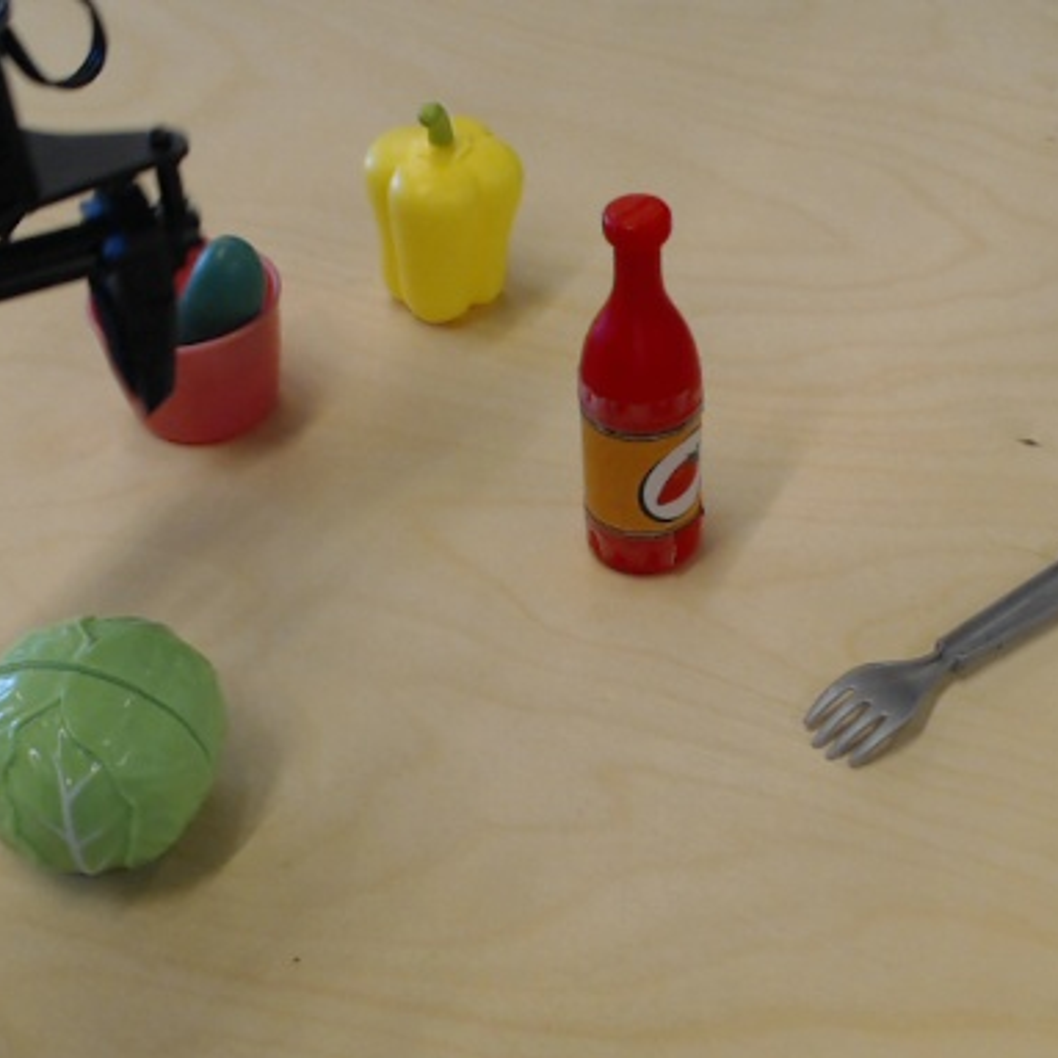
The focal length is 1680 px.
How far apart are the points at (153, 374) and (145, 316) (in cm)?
1.8
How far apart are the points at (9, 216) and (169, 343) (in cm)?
5.3
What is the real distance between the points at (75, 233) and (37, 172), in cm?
1.9
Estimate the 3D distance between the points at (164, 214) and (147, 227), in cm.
1.1
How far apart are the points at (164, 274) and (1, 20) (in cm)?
7.1
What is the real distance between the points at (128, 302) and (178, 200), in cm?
2.7
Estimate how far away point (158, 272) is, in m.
0.403
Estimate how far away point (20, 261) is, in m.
0.396
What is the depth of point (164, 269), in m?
0.403
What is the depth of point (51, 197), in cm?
38.2
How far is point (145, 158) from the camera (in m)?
0.392
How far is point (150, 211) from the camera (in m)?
0.401
